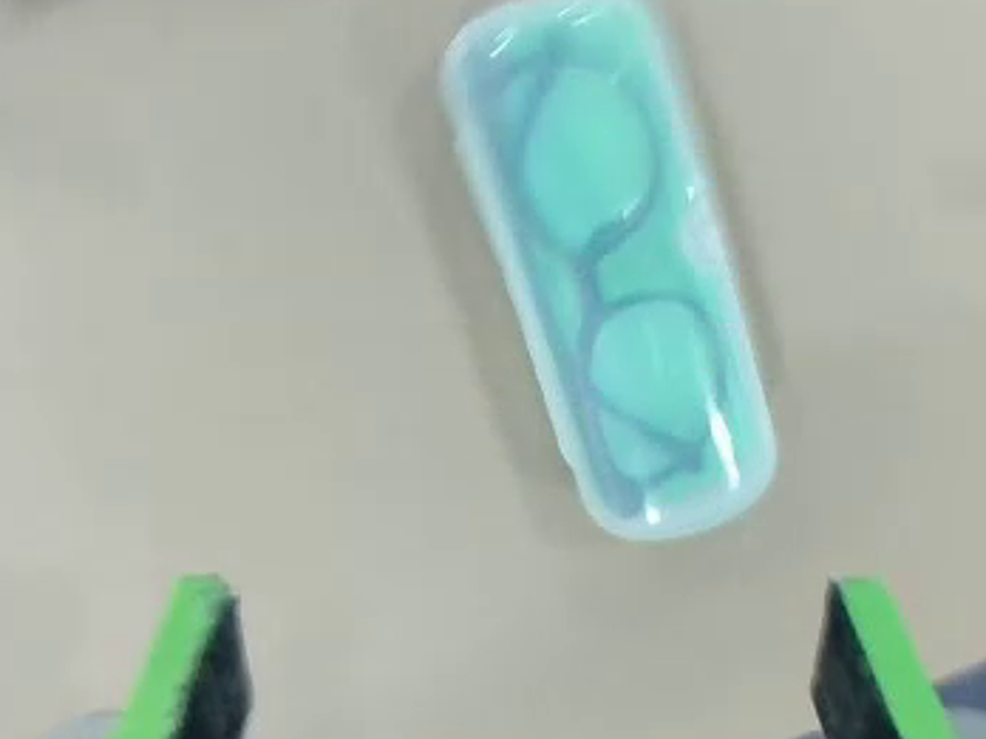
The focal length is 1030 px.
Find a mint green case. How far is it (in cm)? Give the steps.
Pixel: (587, 174)
Edge pixels: (511, 294), (723, 230)
Span in pixels = sqrt((723 - 511)**2 + (294 - 230)**2) = 221 px
True span ~ 6.4 cm
Distance = focal length * true span / span in pixels = 1030 * 6.4 / 221 = 29.8 cm
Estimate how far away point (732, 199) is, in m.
0.31
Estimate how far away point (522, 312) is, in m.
0.30
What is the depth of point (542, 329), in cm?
28.9
